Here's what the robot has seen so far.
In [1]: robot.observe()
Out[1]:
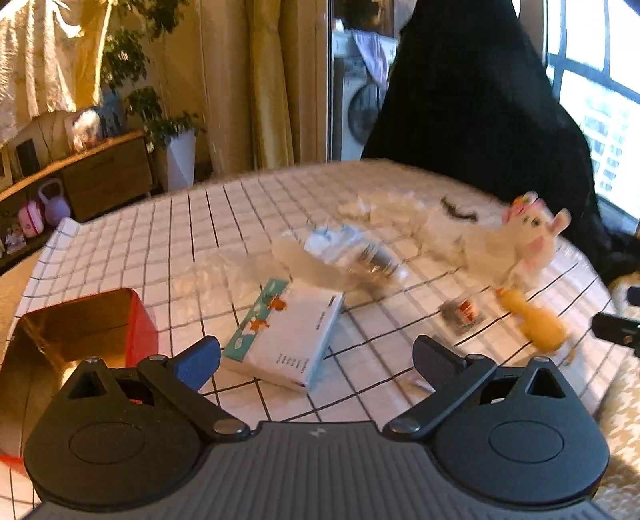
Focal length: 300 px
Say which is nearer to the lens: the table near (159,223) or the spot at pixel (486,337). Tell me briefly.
That would be the spot at pixel (486,337).
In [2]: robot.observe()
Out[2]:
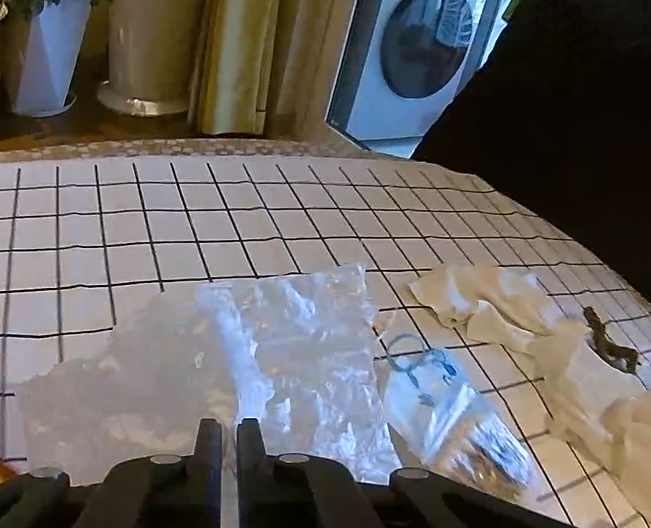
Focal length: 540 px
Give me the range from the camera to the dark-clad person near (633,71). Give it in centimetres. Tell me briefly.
Approximately 64.7 centimeters.
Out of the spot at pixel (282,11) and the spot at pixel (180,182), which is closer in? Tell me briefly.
The spot at pixel (180,182) is in front.
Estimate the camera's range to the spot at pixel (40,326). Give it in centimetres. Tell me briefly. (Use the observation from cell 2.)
That's 33.0 centimeters.
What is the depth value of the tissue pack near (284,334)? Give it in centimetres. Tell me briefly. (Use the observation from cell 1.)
27.1 centimeters, roughly.
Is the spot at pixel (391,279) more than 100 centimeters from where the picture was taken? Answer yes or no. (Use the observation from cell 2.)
No.
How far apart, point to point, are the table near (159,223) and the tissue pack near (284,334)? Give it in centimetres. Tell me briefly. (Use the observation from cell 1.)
Best guess: 36.3 centimeters.
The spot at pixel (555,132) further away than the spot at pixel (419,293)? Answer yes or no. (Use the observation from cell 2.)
Yes.
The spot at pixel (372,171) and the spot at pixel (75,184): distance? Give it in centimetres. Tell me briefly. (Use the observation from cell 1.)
Somewhere around 151.0 centimeters.
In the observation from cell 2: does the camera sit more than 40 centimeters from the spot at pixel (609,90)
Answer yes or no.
Yes.
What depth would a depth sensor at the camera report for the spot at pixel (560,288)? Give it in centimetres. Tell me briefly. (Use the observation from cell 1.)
The camera is 33.8 centimeters from the spot at pixel (560,288).
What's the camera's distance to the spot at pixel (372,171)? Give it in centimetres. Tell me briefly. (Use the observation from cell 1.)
Approximately 65.9 centimeters.
